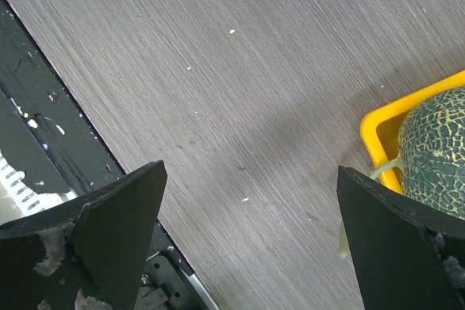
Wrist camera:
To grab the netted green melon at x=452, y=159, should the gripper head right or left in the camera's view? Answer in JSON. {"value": "right"}
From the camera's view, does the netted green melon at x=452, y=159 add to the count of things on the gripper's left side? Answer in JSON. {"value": "no"}
